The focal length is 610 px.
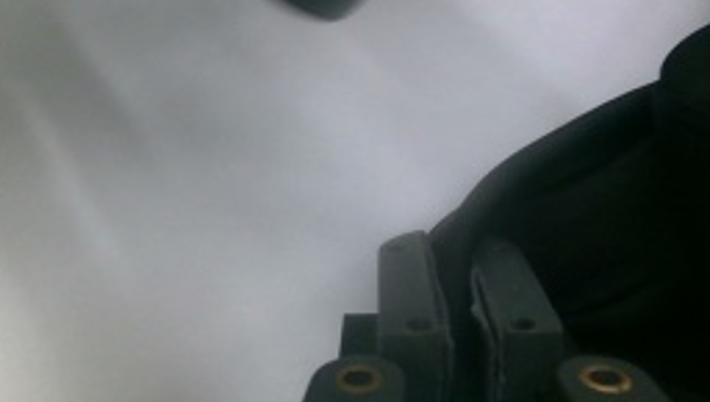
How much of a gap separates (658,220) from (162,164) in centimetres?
10.5

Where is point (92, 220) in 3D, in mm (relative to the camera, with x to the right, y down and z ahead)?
(-57, 5, 136)

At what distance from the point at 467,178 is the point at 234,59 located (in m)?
0.069

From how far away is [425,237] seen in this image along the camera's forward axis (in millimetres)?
101

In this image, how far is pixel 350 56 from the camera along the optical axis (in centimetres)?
15.7

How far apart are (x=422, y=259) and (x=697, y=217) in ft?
0.146

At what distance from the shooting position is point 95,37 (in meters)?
0.169

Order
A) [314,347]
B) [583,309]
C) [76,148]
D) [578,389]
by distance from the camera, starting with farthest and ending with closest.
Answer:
[76,148] > [314,347] > [583,309] > [578,389]

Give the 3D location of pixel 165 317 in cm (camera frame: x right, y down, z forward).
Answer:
(-3.8, 2.3, 12.1)

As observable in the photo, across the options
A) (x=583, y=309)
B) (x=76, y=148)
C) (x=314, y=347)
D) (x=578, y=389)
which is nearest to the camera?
(x=578, y=389)

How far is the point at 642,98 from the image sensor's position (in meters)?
0.115

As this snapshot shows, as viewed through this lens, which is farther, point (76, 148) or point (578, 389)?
point (76, 148)

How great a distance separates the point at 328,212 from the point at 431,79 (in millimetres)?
45

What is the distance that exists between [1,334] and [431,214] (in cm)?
9.0

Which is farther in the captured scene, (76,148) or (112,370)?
(76,148)

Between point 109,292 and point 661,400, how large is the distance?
0.105m

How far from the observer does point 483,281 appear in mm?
84

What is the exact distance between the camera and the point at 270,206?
133 millimetres

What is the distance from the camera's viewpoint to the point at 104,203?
0.452 feet

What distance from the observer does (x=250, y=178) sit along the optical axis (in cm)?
13.8

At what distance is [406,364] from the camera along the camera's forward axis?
7.2cm

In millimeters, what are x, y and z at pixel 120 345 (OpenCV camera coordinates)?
(-46, 28, 118)
